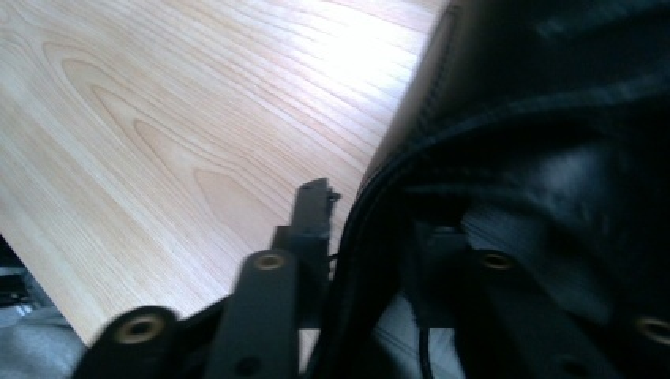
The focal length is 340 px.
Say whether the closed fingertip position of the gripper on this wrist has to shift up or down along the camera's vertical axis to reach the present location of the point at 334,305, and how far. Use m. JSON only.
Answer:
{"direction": "down", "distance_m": 0.023}

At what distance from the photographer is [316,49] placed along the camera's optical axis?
0.577 ft

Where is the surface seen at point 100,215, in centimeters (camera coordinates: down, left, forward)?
(1.6, 14.6, 21.3)

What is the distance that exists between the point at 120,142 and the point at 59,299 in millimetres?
107

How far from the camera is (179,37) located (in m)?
0.208

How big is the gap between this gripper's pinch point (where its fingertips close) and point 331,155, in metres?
0.060

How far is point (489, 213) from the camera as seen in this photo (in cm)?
12.7

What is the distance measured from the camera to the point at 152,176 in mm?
202

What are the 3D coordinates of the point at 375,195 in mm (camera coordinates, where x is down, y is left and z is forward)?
(1, -8, 71)

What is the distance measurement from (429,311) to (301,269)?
0.101 ft

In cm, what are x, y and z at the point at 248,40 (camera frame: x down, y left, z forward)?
(-8.3, 4.7, 19.1)

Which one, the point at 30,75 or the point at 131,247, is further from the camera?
the point at 30,75

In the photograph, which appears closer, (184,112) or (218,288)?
(218,288)

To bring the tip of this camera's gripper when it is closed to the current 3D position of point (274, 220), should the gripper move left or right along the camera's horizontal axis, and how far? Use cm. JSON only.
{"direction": "left", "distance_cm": 3.9}

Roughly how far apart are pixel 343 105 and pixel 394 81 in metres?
0.026

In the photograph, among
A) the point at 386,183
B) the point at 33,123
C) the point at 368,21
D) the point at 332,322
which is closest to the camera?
the point at 386,183

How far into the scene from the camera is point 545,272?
4.49 inches

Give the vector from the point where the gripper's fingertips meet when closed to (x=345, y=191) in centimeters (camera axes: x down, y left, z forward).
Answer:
(-0.5, 0.4, 5.0)

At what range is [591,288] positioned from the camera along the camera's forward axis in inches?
4.10

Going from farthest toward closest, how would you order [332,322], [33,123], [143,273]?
[33,123] → [143,273] → [332,322]

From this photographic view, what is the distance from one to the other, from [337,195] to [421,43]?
0.080 metres

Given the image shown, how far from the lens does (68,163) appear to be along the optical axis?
0.228m

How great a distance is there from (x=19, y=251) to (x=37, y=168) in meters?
0.058

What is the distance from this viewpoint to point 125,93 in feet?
0.713

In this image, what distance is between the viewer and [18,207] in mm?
239

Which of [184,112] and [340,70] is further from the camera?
[184,112]

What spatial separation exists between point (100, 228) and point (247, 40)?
0.479 feet
